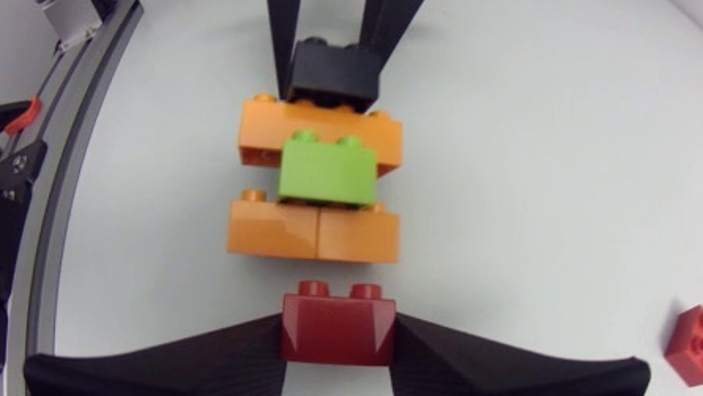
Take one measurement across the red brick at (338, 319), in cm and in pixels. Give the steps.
Real size ≈ 2.1 cm
Edge pixels: (337, 363), (339, 295)
Size in the image = √((339 - 337)² + (363 - 295)²) = 68 px
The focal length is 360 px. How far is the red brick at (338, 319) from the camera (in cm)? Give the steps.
Depth = focal length · real size / size in the image = 360 · 2.1 / 68 = 11.1 cm
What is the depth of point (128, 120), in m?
0.236
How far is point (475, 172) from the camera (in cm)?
18.4
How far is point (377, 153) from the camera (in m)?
0.133
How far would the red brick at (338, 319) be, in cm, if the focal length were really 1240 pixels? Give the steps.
Depth = focal length · real size / size in the image = 1240 · 2.1 / 68 = 38.3 cm
